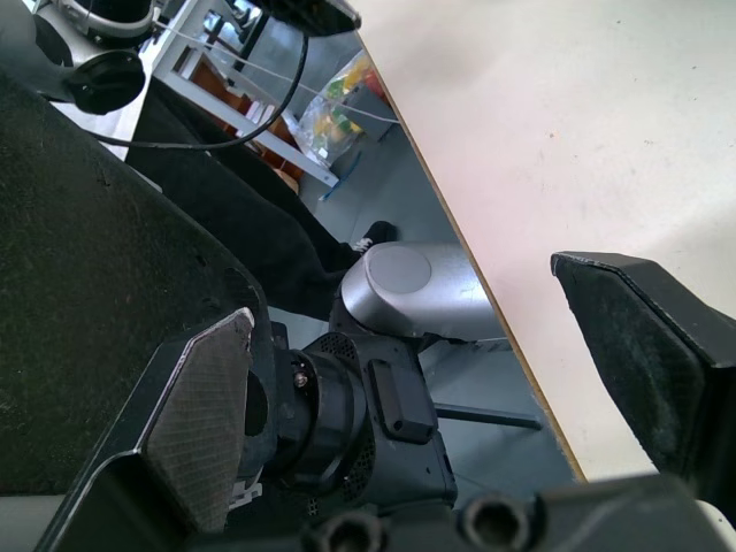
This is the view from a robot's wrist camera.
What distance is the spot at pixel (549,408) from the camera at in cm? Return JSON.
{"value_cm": 15.9}
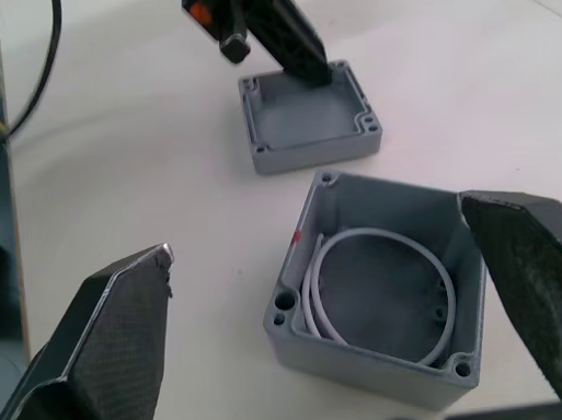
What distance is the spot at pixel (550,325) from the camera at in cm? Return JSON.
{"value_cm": 7.1}
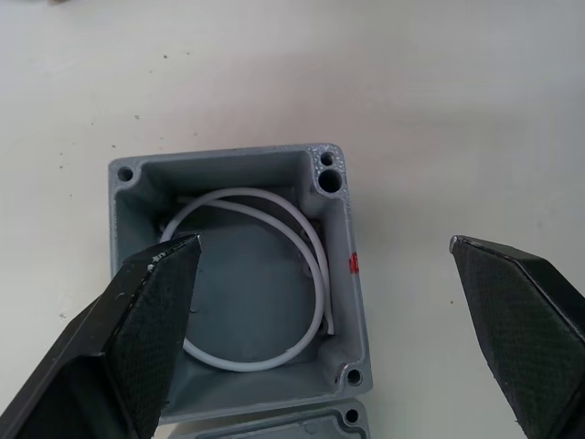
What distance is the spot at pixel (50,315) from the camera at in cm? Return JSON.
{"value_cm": 13.1}
